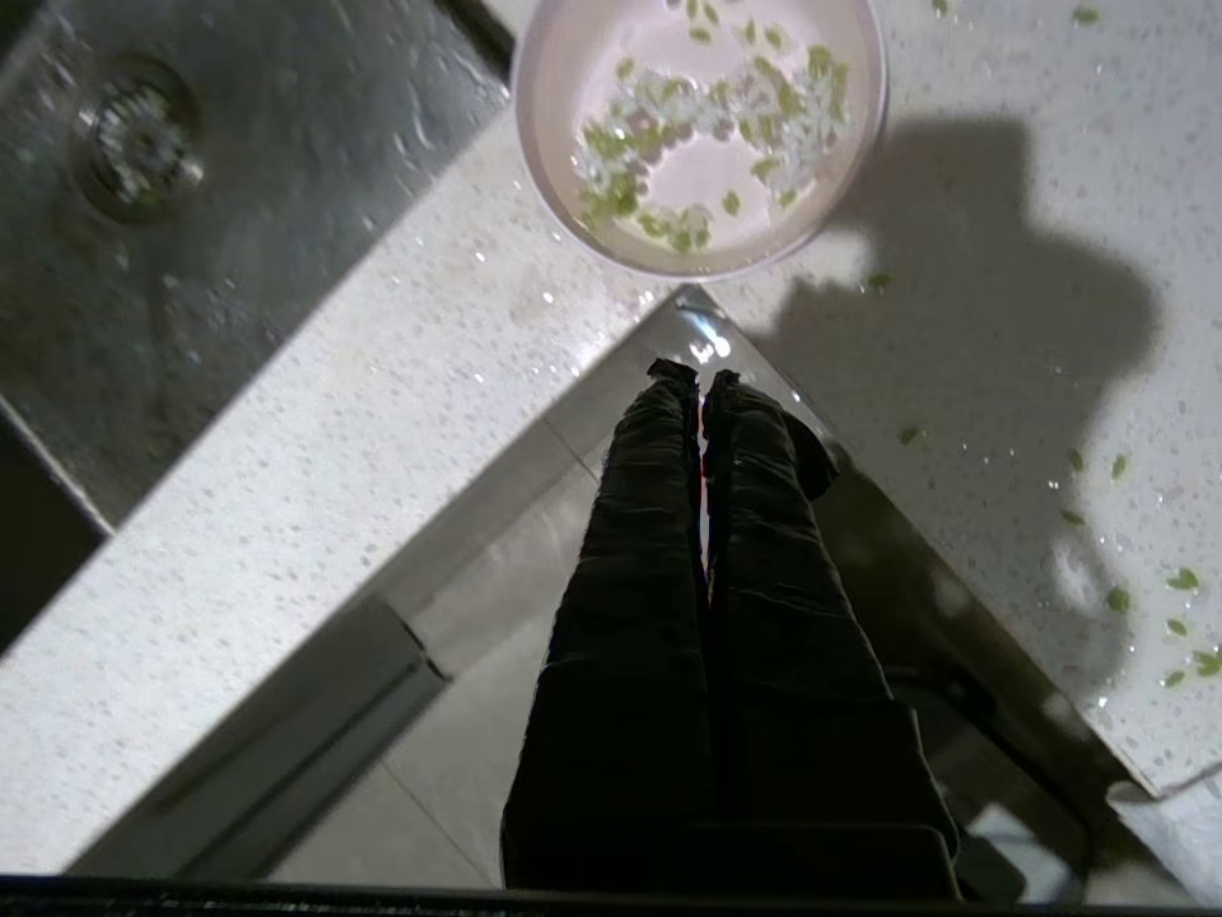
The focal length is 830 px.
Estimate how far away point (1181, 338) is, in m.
0.284
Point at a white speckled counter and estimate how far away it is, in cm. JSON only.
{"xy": [1071, 383], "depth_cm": 29.4}
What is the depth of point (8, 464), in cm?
62.9
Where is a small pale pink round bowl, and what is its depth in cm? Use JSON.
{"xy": [699, 133], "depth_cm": 29.3}
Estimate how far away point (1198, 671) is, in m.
0.301
